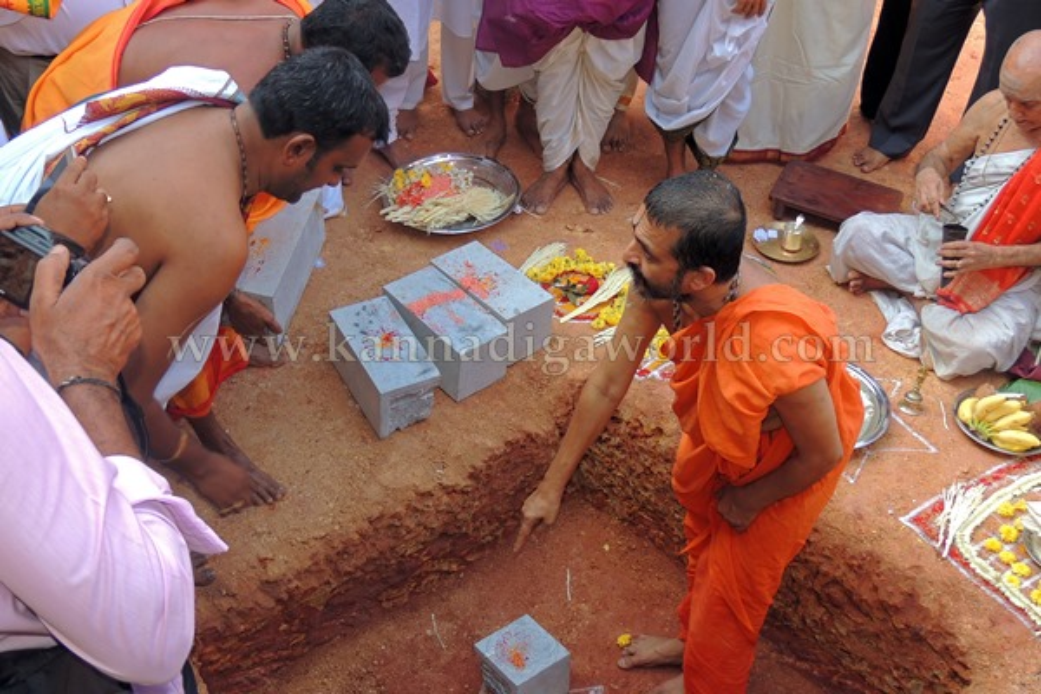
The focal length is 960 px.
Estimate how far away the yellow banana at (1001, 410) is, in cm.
453.9
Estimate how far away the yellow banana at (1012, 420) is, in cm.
448.0
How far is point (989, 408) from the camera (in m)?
4.559
